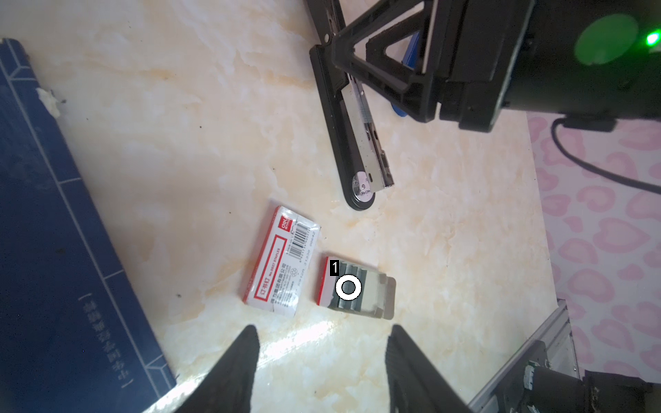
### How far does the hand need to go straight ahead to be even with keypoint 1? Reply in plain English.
In the pointing direction, the distance still to close between the jaws and keypoint 1 is 0.089m.

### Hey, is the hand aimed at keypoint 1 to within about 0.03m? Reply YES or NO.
NO.

